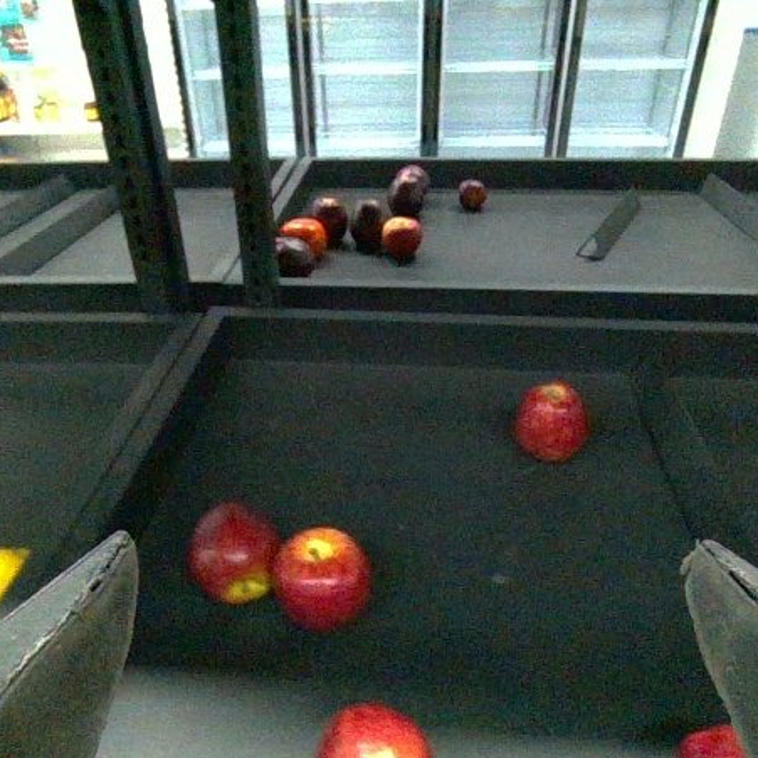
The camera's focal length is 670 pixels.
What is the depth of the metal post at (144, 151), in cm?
84.1
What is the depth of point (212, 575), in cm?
58.0
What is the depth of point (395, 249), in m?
1.18
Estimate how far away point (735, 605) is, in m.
0.09
